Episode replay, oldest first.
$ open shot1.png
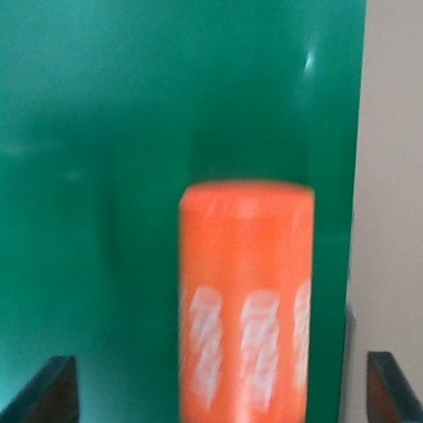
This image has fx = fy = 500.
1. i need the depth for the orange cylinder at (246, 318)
~159mm
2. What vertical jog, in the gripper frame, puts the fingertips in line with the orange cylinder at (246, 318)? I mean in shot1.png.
18mm up
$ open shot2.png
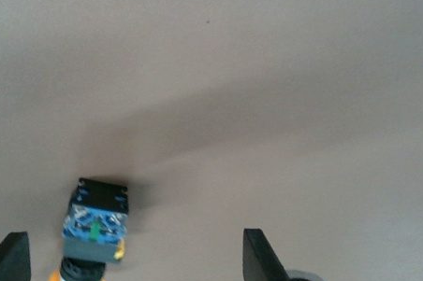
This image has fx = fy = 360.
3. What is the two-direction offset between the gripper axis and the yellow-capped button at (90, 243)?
32mm to the left and 27mm down
